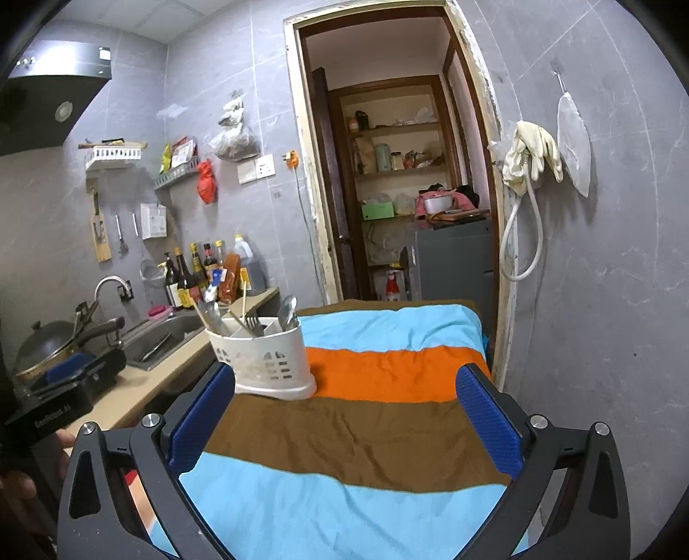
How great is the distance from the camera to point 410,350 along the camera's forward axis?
50.7cm

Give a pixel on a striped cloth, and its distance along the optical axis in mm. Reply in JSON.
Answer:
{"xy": [366, 435], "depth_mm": 313}

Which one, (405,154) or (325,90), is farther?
(405,154)

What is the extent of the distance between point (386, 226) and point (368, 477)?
6.899 ft

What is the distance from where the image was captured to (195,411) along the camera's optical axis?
0.243ft

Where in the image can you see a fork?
(254, 324)

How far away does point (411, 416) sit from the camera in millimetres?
333

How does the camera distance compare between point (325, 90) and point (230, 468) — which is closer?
point (230, 468)

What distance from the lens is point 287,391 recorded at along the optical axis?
1.349ft

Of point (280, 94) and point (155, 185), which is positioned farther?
point (155, 185)

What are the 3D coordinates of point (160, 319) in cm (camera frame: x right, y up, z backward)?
(-77.8, -13.5, -93.8)

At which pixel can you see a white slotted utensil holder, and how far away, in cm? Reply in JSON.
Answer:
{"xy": [264, 361], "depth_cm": 39.6}

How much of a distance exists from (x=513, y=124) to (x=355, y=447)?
37.78 inches

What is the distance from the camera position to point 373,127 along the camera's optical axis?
6.412 ft

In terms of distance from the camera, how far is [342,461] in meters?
0.274

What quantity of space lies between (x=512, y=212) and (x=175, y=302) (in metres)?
1.349

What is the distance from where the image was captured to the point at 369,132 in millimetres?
1961

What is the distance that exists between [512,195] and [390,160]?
4.728ft

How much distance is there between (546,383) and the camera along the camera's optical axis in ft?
2.370

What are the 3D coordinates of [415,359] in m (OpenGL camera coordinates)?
(0.139, -0.135, -0.473)
